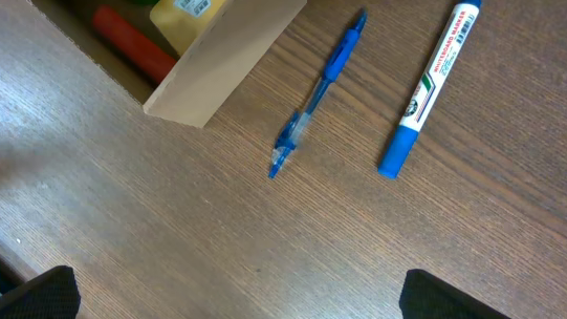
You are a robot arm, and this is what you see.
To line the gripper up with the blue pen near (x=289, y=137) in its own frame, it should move 37 mm to the right and 26 mm down.
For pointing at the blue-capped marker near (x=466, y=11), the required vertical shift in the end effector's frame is up.
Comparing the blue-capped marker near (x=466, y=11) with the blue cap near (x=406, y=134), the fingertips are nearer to the blue cap.
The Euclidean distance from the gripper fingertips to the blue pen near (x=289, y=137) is 186 mm.
